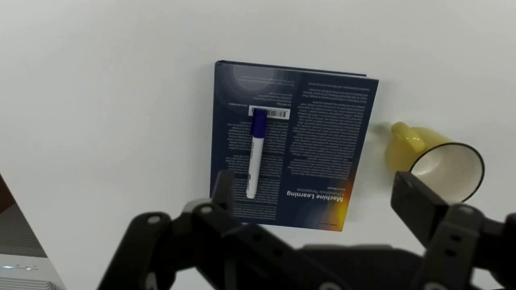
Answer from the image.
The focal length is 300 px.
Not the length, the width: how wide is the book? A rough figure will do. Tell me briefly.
Approximately 210mm.
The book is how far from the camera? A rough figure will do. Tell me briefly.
About 414mm from the camera.
